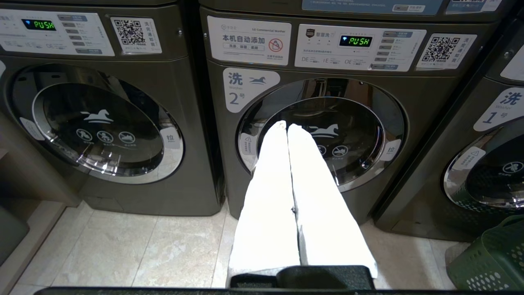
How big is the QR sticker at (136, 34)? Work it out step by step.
True size ≈ 9.6 cm
Edges: (117, 35), (157, 34)
Apparent size = √((157 − 117)² + (35 − 34)²) = 40 px
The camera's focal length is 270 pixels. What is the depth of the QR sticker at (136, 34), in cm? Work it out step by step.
Depth = focal length × true size ÷ apparent size = 270 × 9.6 ÷ 40 = 64.8 cm
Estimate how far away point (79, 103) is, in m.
0.83
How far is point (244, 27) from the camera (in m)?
0.60
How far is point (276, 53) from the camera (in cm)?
63.9
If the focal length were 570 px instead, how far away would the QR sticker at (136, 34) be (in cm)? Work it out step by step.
Depth = focal length × true size ÷ apparent size = 570 × 9.6 ÷ 40 = 136.8 cm
